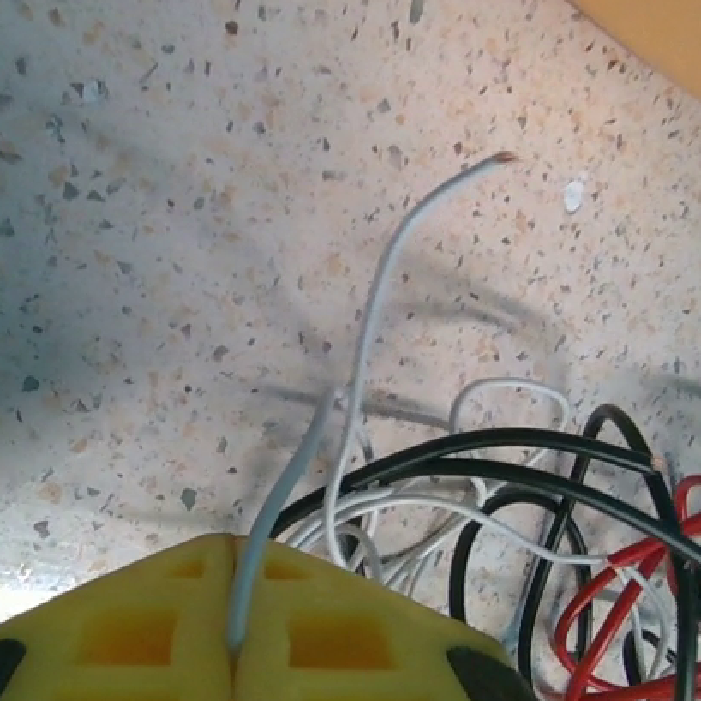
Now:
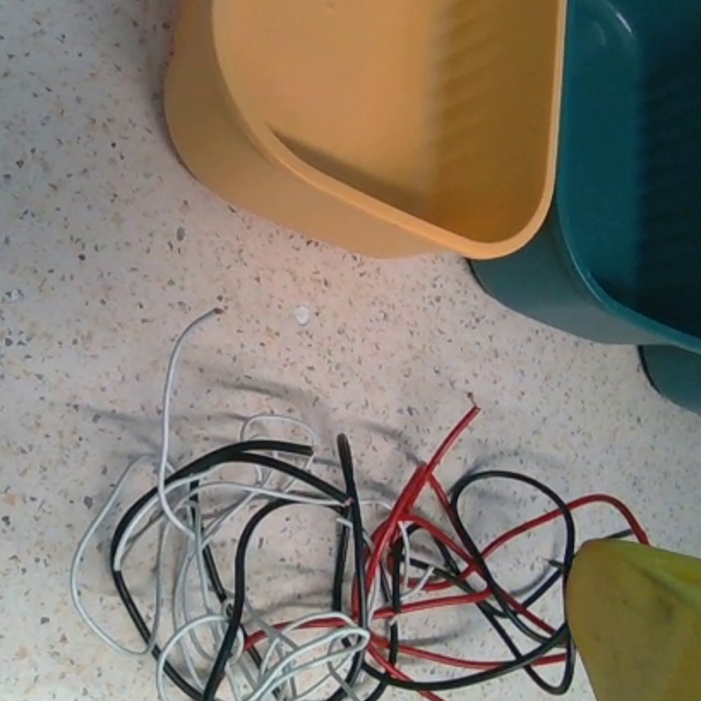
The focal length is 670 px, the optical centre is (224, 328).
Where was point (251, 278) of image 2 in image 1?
[513, 117]
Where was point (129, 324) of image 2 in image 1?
[300, 179]
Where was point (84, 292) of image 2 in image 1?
[228, 103]
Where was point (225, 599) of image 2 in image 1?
hidden
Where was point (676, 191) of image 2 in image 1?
out of view
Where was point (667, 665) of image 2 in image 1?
on the gripper
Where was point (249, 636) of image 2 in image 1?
hidden
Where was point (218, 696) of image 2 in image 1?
out of view
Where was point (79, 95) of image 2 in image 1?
out of view
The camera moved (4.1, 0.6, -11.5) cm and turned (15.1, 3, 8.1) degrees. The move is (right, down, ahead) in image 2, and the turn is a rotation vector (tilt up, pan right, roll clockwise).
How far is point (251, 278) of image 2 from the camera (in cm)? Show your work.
In image 1: (513, 117)
Lens distortion: small
Without the rotation = (513, 117) rotated by (-15.1, -3, -8.1) degrees = (441, 269)
Disparity in x = 441 − 251 = 190 px
Pixels from centre = 441 − 224 = 217 px
Depth = (focal length × move right − pixels from centre × move ahead) ÷ disparity = (670 × 4.1 − 217 × (-11.5)) ÷ 190 = (2747 − (-2495.5)) ÷ 190 = 5242.5 ÷ 190 = 27.6 cm
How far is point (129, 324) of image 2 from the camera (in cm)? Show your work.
In image 1: (300, 179)
Lens distortion: small
Without the rotation = (300, 179) rotated by (-15.1, -3, -8.1) degrees = (254, 351)
Disparity in x = 254 − 129 = 125 px
Pixels from centre = 254 − 224 = 30 px
Depth = (focal length × move right − pixels from centre × move ahead) ÷ disparity = (670 × 4.1 − 30 × (-11.5)) ÷ 125 = (2747 − (-345)) ÷ 125 = 3092 ÷ 125 = 24.7 cm
